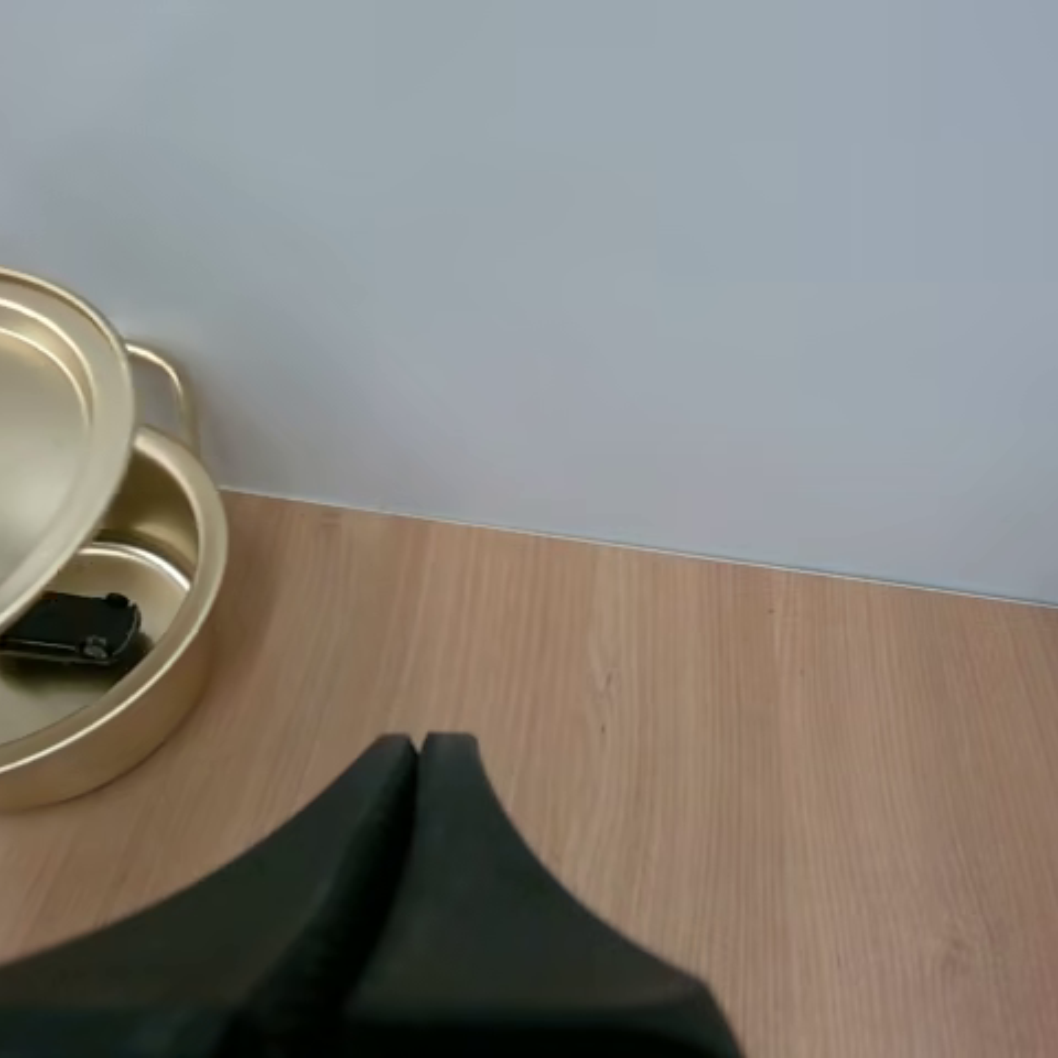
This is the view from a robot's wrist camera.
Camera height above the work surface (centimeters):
32.3
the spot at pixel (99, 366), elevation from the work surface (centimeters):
15.1
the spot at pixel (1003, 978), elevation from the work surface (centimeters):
0.0
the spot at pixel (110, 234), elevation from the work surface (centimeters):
14.4
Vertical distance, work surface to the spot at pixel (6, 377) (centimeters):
14.2
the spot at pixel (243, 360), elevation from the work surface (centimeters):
8.9
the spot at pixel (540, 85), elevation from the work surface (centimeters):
21.4
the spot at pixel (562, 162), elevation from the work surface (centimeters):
19.2
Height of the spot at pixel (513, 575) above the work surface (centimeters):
0.0
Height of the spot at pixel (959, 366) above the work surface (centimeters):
13.3
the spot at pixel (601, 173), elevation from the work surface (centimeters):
18.9
